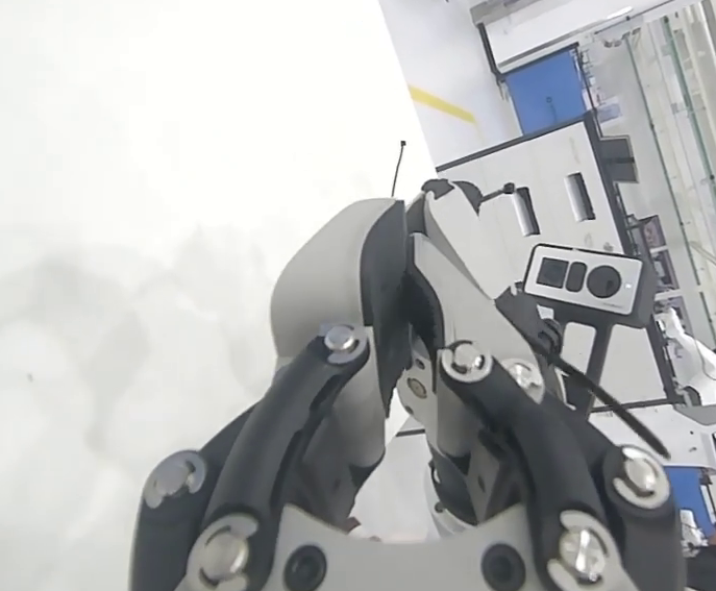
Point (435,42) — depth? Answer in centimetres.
271.5 cm
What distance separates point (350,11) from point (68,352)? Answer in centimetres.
45.4 cm
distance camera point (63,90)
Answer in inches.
8.0 in
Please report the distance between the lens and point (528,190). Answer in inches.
44.7 in
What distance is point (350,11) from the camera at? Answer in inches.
19.0 in
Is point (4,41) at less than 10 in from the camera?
yes
